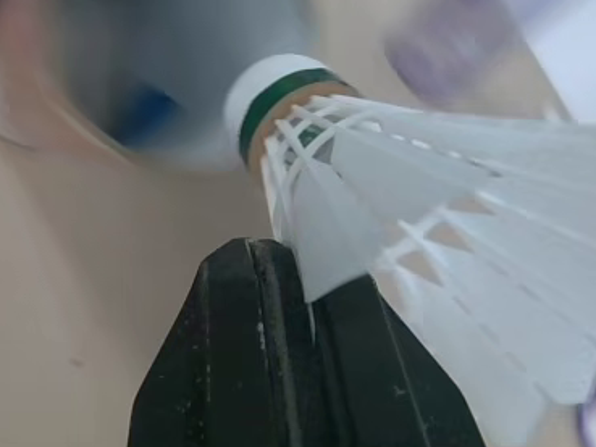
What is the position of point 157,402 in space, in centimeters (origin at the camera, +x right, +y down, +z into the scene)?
(-1.4, 1.8, 6.3)

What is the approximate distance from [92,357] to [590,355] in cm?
16.9

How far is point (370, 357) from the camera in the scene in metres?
0.07

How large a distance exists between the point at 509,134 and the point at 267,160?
0.04m

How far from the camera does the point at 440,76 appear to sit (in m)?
0.47

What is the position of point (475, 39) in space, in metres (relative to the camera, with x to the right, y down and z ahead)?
(0.121, -0.127, 0.449)

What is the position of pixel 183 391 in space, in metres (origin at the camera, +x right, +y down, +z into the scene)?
(-0.012, 0.017, 0.064)

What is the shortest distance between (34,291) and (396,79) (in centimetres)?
33.9

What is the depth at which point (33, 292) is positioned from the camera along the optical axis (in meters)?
0.22

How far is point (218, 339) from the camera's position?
6.6cm

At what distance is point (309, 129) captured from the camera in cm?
10.4

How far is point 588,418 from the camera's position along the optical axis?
38.7 centimetres

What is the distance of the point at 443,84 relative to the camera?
47.1 centimetres

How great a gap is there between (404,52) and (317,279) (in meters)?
0.44

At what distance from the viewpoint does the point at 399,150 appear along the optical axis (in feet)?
0.32

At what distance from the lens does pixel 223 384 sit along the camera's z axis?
6.2cm
